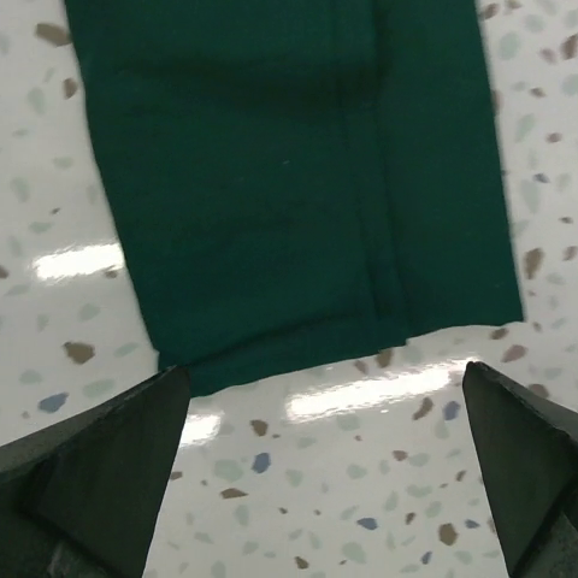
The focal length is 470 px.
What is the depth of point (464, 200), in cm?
31.5
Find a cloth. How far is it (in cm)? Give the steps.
Location: (295, 153)
Opposite edges: (110, 202), (493, 130)
Size in the image = √((493 − 110)² + (202 − 130)²) = 390 px
True size ≈ 25.3 cm
Distance from the camera = focal length × true size ÷ size in the image = 470 × 25.3 ÷ 390 = 30.5 cm
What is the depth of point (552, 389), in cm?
36.8
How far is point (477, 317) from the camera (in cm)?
31.8
